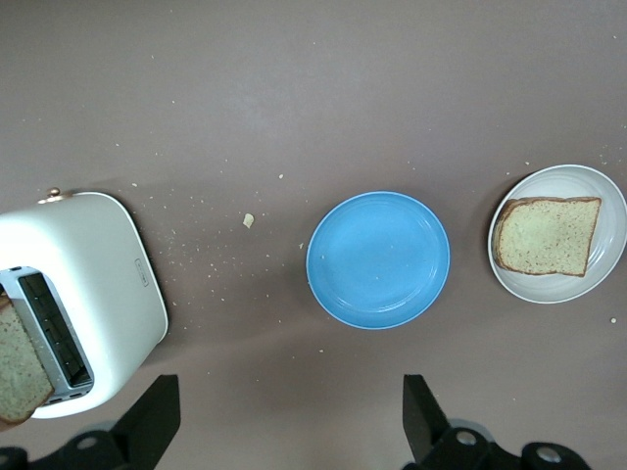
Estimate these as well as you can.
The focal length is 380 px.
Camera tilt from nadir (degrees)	13°
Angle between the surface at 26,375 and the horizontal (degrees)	88°
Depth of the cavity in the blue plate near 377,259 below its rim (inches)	0.6 inches
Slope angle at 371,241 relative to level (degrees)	1°
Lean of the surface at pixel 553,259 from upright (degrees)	86°
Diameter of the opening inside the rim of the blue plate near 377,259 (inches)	7.3 inches
